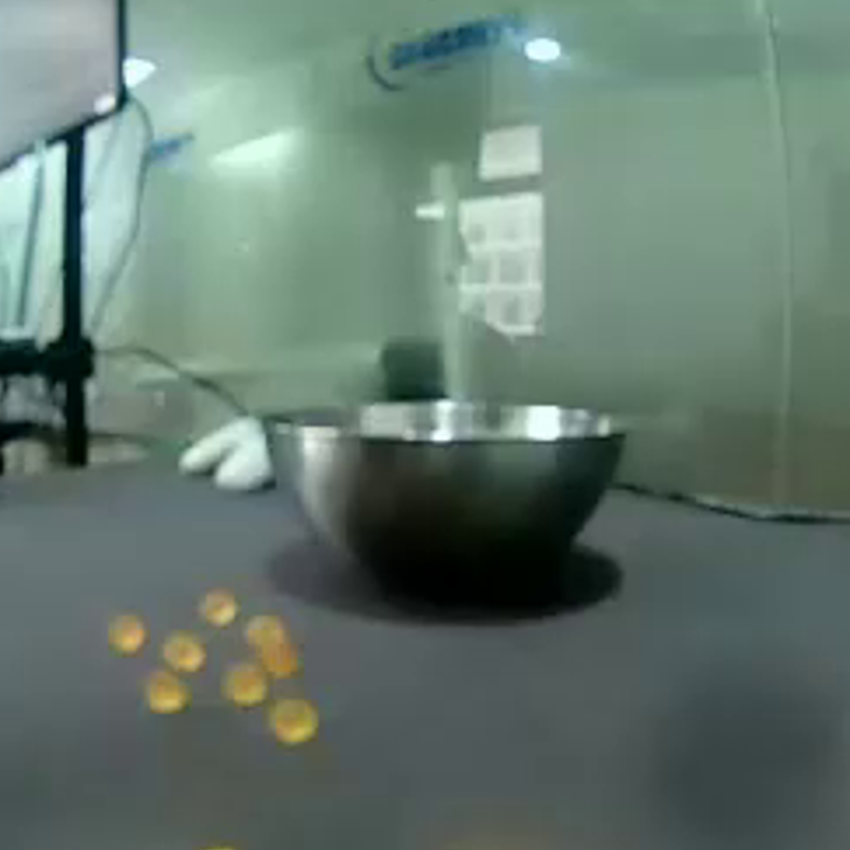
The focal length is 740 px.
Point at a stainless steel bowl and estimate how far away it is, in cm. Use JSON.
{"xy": [449, 498], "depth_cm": 32.0}
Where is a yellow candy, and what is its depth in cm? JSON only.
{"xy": [292, 718], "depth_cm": 24.5}
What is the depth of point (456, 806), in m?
0.20
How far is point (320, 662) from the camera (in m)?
0.30
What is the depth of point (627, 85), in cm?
63.2
